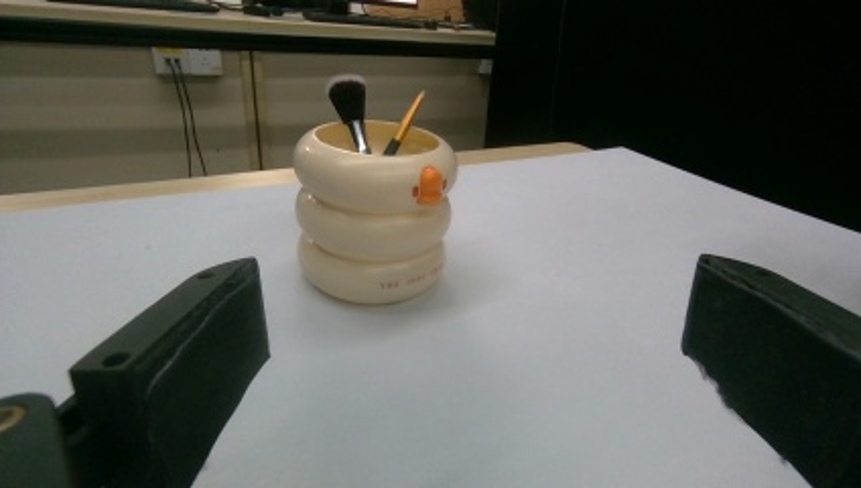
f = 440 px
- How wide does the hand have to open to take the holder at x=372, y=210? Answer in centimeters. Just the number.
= 9.4
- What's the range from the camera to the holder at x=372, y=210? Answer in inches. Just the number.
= 9.8
